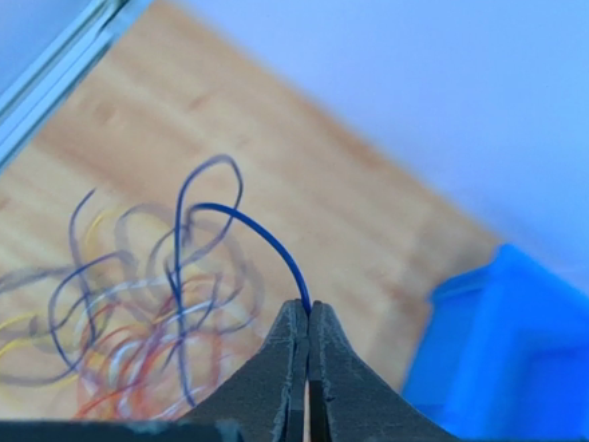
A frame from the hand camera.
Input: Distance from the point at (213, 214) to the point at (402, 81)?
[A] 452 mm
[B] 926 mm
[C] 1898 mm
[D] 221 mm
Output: [D] 221 mm
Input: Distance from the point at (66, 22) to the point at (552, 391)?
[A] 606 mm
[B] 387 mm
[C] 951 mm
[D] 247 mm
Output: [A] 606 mm
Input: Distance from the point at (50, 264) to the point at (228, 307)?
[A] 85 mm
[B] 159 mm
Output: [B] 159 mm
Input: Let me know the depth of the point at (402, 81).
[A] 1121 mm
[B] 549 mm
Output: [B] 549 mm
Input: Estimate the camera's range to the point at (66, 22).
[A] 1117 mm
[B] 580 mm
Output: [B] 580 mm
